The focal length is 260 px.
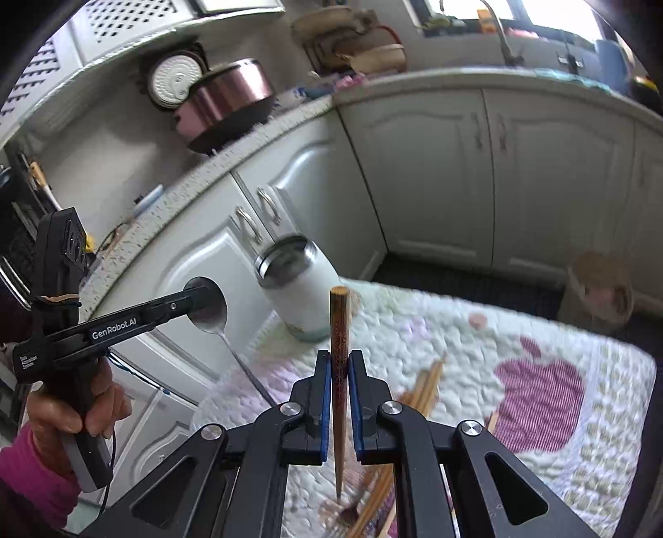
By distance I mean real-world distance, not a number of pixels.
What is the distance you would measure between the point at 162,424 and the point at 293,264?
51.4cm

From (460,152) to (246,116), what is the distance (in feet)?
1.94

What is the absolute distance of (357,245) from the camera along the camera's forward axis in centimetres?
91.4

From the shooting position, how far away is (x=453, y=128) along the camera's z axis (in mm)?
535

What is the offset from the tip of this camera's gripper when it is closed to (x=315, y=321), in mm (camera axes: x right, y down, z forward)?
(-26, 0, 206)

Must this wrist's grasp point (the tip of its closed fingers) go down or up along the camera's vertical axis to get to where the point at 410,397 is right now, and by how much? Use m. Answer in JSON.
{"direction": "down", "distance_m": 0.079}

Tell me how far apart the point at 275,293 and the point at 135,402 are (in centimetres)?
43.0

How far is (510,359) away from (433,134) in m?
0.64

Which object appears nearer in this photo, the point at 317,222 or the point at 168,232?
the point at 168,232

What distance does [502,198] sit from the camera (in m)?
0.61

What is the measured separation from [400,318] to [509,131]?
587mm

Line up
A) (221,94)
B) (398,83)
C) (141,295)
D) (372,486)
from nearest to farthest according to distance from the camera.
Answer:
(372,486), (141,295), (221,94), (398,83)

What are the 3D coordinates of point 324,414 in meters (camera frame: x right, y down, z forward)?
(-0.003, 0.040, 0.078)

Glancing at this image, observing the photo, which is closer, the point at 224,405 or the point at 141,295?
the point at 224,405

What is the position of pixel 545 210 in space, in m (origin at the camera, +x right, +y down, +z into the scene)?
(0.624, -0.248, 0.533)

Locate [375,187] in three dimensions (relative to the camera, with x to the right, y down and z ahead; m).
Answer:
(0.152, -0.387, 0.865)

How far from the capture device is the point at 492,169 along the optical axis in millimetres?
561

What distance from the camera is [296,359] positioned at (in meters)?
0.35

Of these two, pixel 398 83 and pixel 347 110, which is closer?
pixel 398 83

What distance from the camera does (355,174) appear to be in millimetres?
816

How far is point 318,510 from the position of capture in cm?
20.3

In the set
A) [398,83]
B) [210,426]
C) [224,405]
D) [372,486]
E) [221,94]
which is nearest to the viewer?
[210,426]

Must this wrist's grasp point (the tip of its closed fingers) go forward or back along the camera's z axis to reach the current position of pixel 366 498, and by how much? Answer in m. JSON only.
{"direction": "forward", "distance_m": 0.070}

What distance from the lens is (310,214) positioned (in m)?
0.70

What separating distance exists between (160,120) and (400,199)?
0.94 metres

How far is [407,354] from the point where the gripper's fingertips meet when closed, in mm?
192

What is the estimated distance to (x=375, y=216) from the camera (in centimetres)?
97.2
